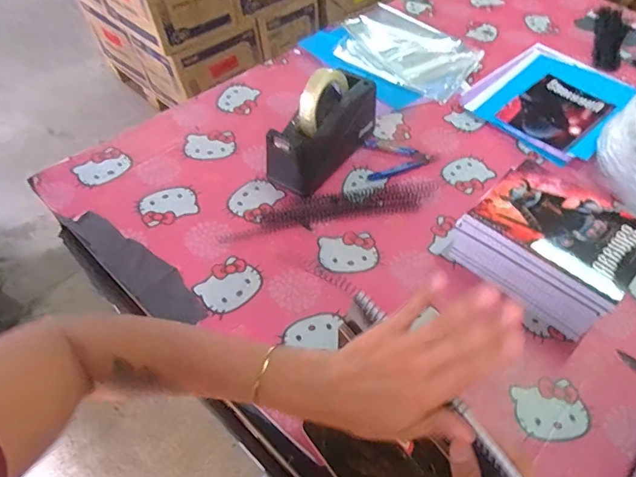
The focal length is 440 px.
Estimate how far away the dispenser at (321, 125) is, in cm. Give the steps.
Edge pixels: (362, 78), (278, 188)
Real size: about 20.5 cm
Size in the image = sqrt((362 - 278)^2 + (188 - 78)^2) = 138 px
Depth = focal length * real size / size in the image = 440 * 20.5 / 138 = 65.4 cm
